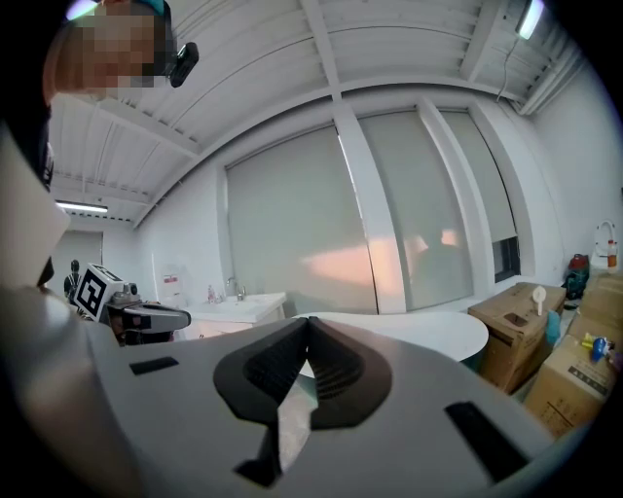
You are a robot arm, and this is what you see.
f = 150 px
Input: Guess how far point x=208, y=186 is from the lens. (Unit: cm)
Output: 167.1 centimeters
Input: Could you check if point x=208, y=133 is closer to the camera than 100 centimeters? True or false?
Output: False
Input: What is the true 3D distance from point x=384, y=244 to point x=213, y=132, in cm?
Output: 241.0 centimeters
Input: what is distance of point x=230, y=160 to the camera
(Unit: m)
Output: 1.731 meters
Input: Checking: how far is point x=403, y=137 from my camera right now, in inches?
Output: 47.6 inches
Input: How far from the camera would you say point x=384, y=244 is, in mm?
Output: 1114 millimeters
